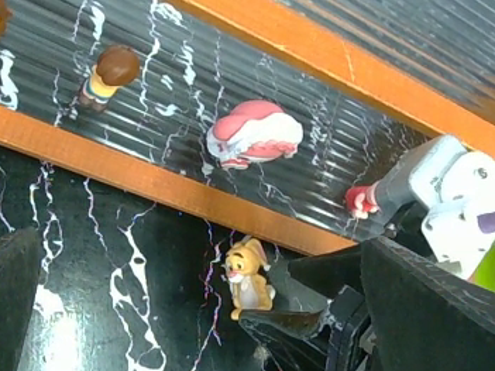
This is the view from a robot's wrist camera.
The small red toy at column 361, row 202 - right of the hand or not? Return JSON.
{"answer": true}
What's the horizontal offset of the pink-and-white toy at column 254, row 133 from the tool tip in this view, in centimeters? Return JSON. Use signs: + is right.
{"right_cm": 2.8}
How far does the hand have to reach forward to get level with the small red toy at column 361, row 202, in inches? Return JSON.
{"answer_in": 6.4}
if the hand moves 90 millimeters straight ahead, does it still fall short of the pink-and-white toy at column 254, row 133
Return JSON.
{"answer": true}
